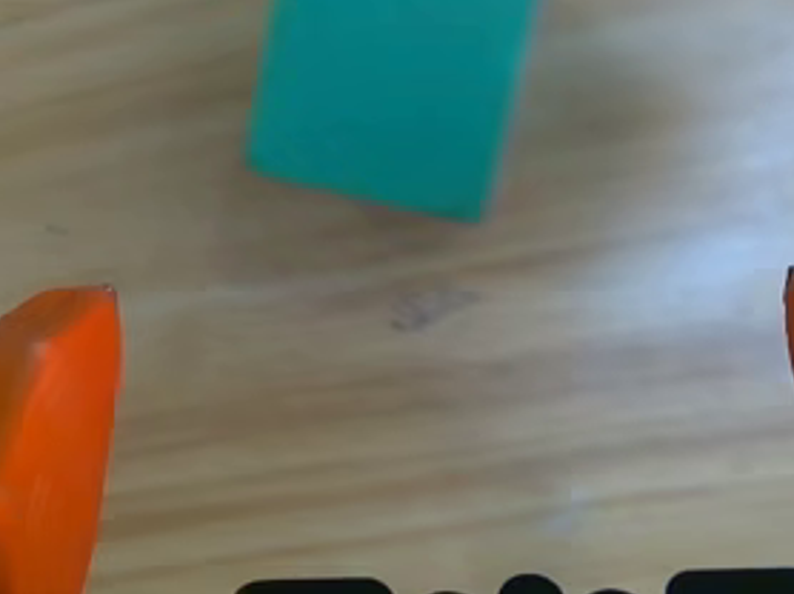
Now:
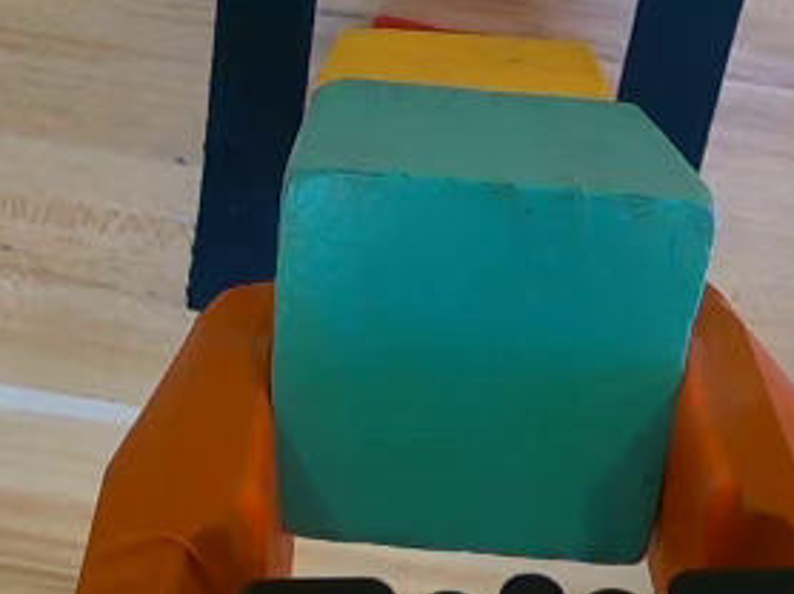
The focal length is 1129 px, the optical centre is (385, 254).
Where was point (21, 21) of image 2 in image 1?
[666, 546]
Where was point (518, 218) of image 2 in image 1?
out of view
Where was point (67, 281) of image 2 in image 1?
out of view
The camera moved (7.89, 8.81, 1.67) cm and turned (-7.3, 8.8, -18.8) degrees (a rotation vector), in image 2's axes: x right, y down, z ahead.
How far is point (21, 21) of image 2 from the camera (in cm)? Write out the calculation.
Match in image 1: (666, 546)
Lens distortion: small
Corrected for the turn = (666, 546) rotated by (7.3, -8.8, 18.8) degrees = (405, 438)
Parallax in y = 438 - 21 = 417 px
Pixels from centre = 438 - 254 = 184 px
Depth = (focal length * move down - pixels from centre * move ahead) / parallax = (1129 * 8.81 - 184 * 1.67) / 417 = (9946.49 - 307.28) / 417 = 9639.21 / 417 = 23.1 cm
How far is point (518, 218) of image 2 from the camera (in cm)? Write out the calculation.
Match in image 1: out of view, so can't triangulate
Estimated depth: about 10.6 cm
